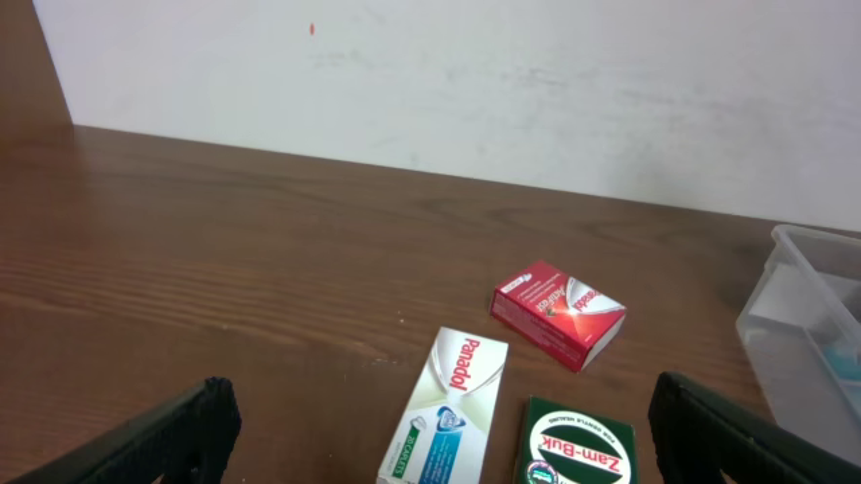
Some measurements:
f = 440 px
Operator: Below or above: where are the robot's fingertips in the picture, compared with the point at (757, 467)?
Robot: Above
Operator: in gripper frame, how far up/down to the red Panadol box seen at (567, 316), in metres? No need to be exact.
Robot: Down: 0.13 metres
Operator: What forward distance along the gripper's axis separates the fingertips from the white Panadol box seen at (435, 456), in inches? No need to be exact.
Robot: 3 inches
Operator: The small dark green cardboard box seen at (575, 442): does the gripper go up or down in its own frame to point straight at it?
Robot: Down
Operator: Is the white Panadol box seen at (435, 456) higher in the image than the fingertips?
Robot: No
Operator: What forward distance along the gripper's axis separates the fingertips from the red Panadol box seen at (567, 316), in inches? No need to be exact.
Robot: 8 inches
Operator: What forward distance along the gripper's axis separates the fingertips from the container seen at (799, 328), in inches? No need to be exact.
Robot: 7 inches
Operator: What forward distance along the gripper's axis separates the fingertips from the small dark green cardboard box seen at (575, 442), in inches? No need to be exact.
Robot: 4 inches
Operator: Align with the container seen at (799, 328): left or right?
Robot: Right
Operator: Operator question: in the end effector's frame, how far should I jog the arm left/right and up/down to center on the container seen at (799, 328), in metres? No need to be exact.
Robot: Right: 0.25 metres, down: 0.11 metres
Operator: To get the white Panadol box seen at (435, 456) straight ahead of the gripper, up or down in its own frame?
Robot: Down
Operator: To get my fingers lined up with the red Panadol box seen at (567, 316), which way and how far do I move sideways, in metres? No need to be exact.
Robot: Right: 0.10 metres
